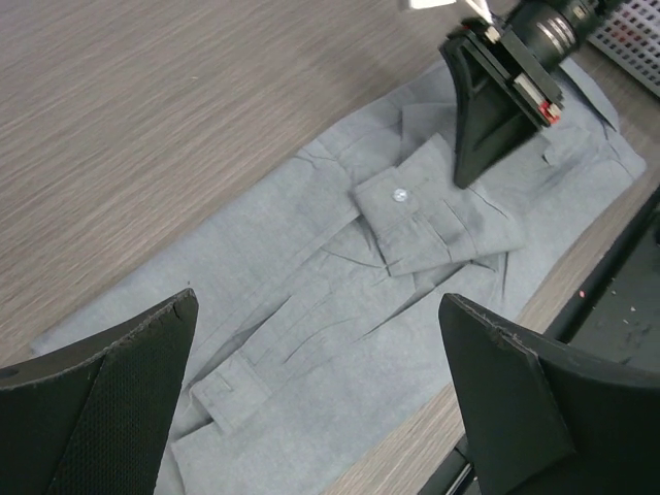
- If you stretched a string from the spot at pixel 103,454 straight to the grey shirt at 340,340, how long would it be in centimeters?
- 28.9cm.
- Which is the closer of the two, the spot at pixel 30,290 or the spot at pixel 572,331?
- The spot at pixel 30,290.
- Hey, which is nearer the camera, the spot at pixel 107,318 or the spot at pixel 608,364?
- The spot at pixel 608,364.
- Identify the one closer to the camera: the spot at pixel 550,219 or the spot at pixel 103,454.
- The spot at pixel 103,454.
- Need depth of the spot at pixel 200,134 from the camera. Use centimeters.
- 39.6cm.
